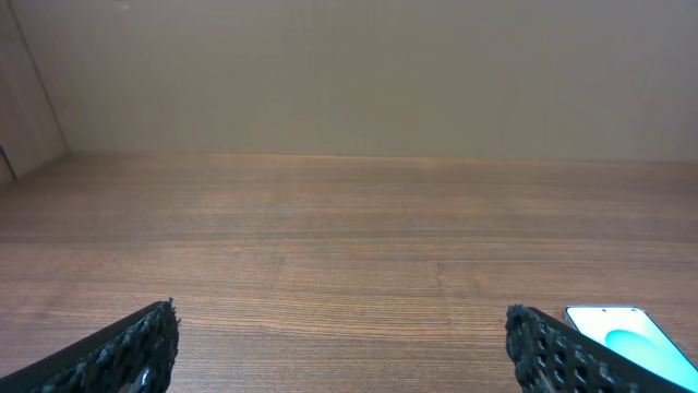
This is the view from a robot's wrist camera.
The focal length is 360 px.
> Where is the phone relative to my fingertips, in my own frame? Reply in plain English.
Expressed in the hand's own frame, the displacement to the phone is 231 mm to the right, 159 mm down and 150 mm forward.
